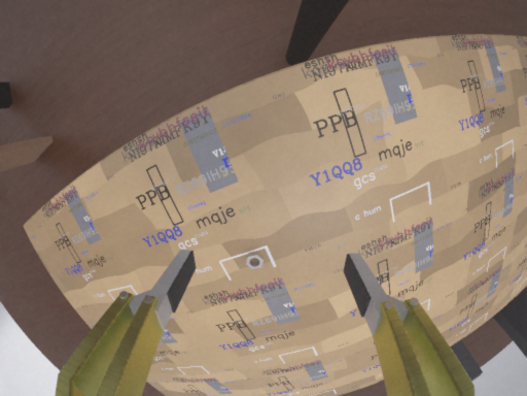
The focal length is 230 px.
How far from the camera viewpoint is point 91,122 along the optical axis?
0.90 meters

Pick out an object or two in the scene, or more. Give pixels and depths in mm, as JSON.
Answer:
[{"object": "nut", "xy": [254, 263], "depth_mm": 232}]

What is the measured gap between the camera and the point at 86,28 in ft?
2.38

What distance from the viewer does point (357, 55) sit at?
17.0 cm

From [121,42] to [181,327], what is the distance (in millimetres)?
1185

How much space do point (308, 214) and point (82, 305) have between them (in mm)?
391

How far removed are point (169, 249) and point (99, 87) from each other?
110.7 centimetres

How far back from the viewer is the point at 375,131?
0.19m

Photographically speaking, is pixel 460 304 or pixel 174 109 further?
pixel 174 109

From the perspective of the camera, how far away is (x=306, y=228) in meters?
0.22

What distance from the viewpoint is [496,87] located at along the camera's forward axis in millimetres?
162

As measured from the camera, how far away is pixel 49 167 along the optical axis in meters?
0.96

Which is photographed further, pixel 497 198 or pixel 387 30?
pixel 387 30

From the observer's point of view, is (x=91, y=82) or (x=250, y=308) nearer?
(x=250, y=308)

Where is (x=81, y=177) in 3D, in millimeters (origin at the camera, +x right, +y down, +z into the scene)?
(-211, -23, 208)

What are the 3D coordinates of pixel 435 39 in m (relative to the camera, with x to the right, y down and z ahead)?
(0.184, -0.169, 0.155)

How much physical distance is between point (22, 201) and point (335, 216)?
2.04m

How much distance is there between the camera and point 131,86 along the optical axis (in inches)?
33.40
